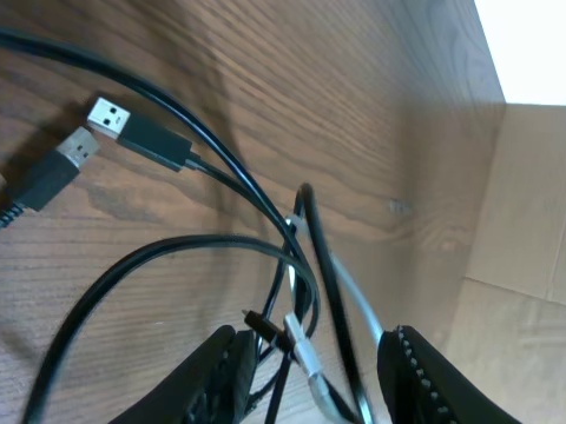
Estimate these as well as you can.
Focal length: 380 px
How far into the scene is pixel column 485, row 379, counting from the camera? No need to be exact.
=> 32 inches
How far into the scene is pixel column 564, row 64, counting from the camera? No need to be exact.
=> 25 inches
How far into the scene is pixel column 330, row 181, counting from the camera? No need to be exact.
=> 12 inches
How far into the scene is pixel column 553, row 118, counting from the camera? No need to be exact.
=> 31 inches
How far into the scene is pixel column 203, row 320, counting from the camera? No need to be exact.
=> 9 inches
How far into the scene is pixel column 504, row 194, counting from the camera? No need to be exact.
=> 32 inches
